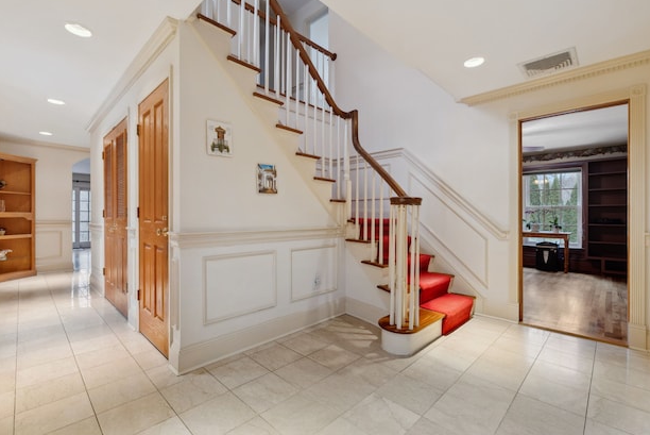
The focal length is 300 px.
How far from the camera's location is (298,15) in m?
5.99

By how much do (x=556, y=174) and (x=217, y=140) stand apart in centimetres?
741

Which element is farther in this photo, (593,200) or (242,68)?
(593,200)

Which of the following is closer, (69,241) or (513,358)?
(513,358)

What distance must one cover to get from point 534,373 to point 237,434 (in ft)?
6.79

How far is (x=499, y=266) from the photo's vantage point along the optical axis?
3.26 metres

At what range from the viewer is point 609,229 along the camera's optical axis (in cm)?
606

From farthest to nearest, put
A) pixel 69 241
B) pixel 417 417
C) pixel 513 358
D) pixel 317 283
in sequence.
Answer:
pixel 69 241 → pixel 317 283 → pixel 513 358 → pixel 417 417

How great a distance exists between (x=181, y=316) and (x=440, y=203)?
303 centimetres

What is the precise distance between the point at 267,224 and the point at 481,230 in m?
2.37

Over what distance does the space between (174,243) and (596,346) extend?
11.9 ft

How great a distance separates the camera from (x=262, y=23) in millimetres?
5324

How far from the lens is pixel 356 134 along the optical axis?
329cm

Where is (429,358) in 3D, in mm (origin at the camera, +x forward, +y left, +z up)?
(2393, -825, -1120)

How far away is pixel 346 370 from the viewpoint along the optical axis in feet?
7.20

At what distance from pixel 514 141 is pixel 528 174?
4.70m

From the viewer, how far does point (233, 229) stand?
2.42 meters

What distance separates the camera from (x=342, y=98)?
16.2ft

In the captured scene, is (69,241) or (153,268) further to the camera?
(69,241)

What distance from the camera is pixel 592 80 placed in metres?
2.79

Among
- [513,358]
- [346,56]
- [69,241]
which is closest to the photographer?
[513,358]

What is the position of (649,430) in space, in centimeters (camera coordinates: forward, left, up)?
(163, -172, -113)

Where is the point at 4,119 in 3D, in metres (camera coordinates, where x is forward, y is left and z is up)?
(4.35, 4.72, 1.44)
